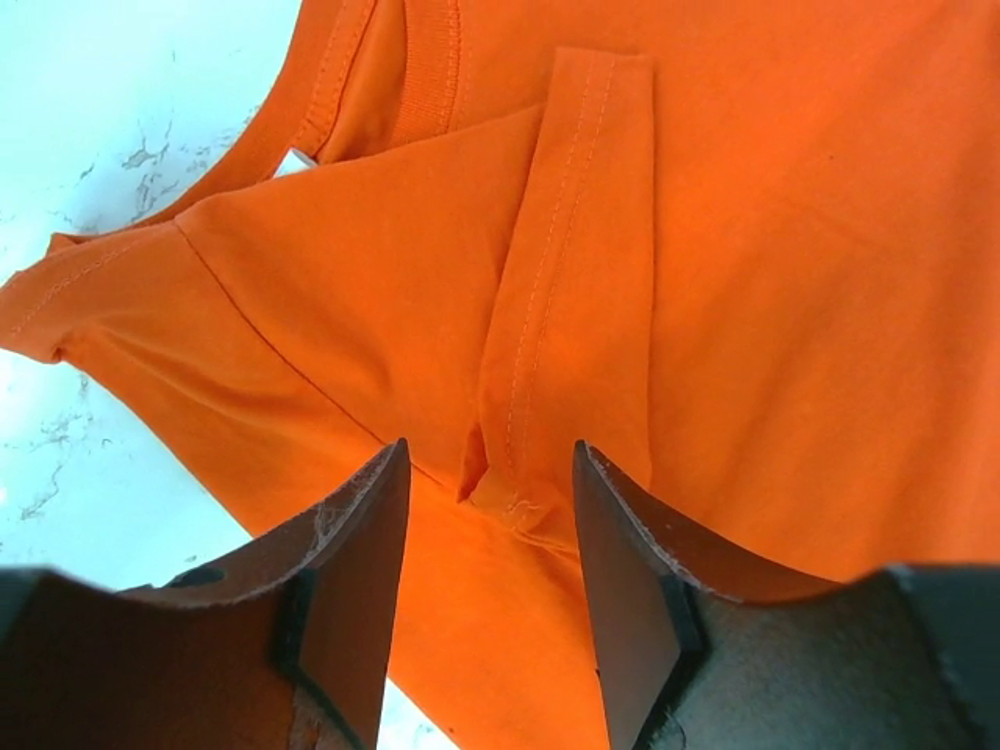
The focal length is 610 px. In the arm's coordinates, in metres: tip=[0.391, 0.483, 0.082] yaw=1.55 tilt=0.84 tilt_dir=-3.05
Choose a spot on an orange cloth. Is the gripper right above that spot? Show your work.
Orange cloth: at (685, 235)
Going straight down, the gripper lands at: (507, 437)
Offset right in the picture ≈ 0.057 m
Offset up in the picture ≈ 0.065 m
Picture right, in the arm's axes = (cos(yaw), sin(yaw)) = (cos(1.55), sin(1.55)) = (0.021, 1.000)
Picture up, in the arm's axes = (-sin(yaw), cos(yaw)) = (-1.000, 0.021)
Move = offset right * picture right + offset up * picture up = 0.057 * (0.021, 1.000) + 0.065 * (-1.000, 0.021) = (-0.064, 0.058) m
Target = tip + move = (0.391, 0.483) + (-0.064, 0.058) = (0.327, 0.541) m
Distance to move = sqrt((-0.064)^2 + 0.058^2) = 0.086 m
Lined up (within 0.02 m)? 0.086 >= 0.02, so no
